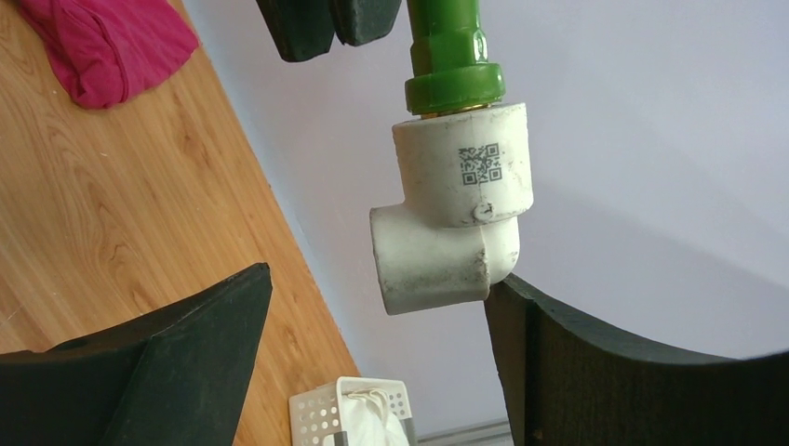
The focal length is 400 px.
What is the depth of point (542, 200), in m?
0.682
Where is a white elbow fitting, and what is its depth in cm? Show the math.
Pixel: (445, 236)
Edge pixels: (442, 116), (462, 302)
Span in pixels = sqrt((462 - 442)**2 + (302 - 116)**2) = 187 px
Real span ~ 4.7 cm
Distance from the camera = focal length * real span / span in pixels = 400 * 4.7 / 187 = 10.1 cm
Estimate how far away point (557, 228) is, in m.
0.694
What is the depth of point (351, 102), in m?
0.669
